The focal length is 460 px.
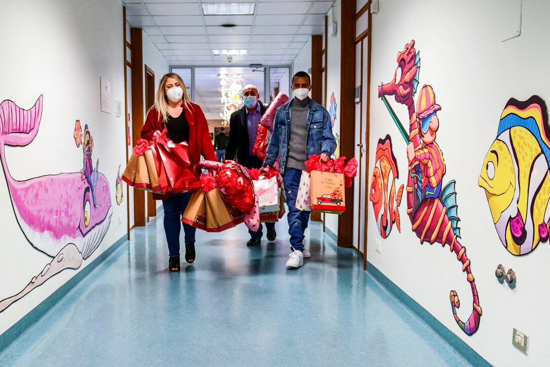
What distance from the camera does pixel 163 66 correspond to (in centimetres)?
806

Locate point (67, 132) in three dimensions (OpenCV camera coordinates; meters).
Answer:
(-1.45, -0.36, 3.25)

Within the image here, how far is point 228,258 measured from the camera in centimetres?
429

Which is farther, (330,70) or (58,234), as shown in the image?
(330,70)

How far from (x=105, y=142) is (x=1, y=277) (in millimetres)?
2281

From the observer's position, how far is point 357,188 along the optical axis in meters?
4.55

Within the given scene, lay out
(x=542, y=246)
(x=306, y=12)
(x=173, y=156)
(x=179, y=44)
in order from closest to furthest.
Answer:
(x=542, y=246) < (x=173, y=156) < (x=306, y=12) < (x=179, y=44)

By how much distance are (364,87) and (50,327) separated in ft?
10.1

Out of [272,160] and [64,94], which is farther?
[272,160]

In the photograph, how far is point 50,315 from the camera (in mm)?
2740

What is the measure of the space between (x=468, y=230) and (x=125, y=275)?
8.57 feet

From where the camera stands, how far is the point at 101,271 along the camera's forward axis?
377 centimetres

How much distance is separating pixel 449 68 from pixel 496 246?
37.5 inches

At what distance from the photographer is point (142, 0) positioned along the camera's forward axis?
16.1 ft

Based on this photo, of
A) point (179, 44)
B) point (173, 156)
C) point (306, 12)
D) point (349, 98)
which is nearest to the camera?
point (173, 156)

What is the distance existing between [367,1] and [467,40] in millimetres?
2023

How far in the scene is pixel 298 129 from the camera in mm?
3976

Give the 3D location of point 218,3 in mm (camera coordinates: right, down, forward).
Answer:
(-632, -2026, 5239)

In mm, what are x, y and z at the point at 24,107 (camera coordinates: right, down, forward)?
(-1371, -417, 2544)

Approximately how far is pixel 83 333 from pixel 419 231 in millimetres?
1968

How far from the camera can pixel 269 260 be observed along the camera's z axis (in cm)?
418

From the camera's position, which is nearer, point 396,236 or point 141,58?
point 396,236

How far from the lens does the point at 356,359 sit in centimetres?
217
